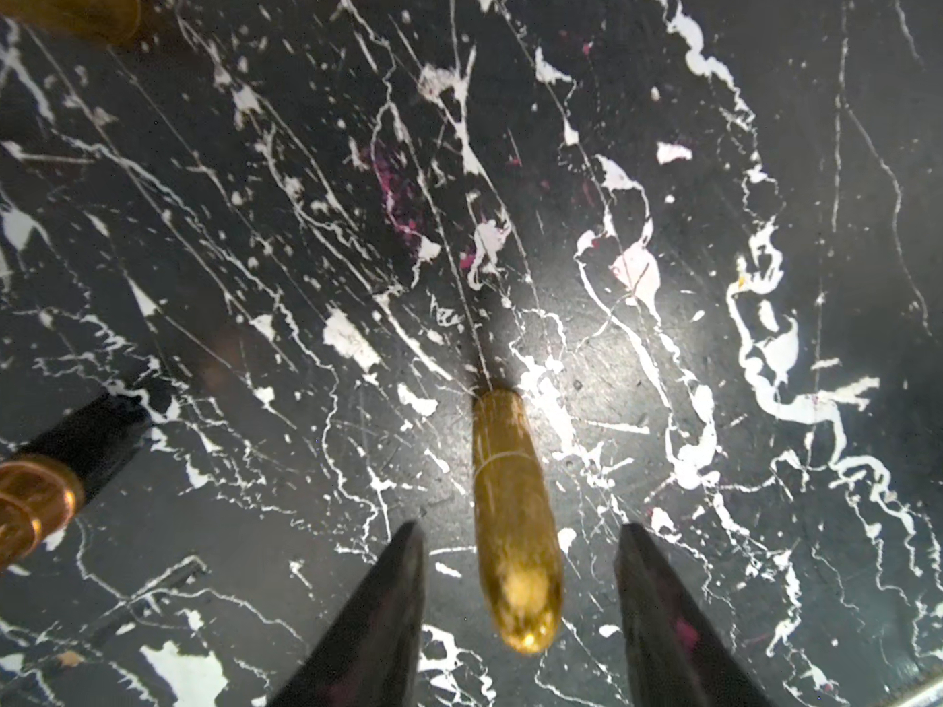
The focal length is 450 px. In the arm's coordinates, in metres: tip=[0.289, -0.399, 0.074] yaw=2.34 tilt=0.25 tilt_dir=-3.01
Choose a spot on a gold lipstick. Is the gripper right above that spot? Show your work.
Gold lipstick: pixel (516, 514)
Where the gripper would land: (528, 548)
Error right in the picture: about -0.001 m
Error up in the picture: about 0.003 m
Picture right, in the arm's axes = (cos(yaw), sin(yaw)) = (cos(2.34), sin(2.34)) = (-0.696, 0.718)
Picture up, in the arm's axes = (-sin(yaw), cos(yaw)) = (-0.718, -0.696)
Move = error right * picture right + error up * picture up = -0.001 * (-0.696, 0.718) + 0.003 * (-0.718, -0.696) = (-0.001, -0.003) m
Goal = tip + move = (0.289, -0.399) + (-0.001, -0.003) = (0.288, -0.402) m
Length of the move = sqrt((-0.001)^2 + (-0.003)^2) = 0.003 m
Lined up (within 0.02 m)? 0.003 < 0.02, so yes
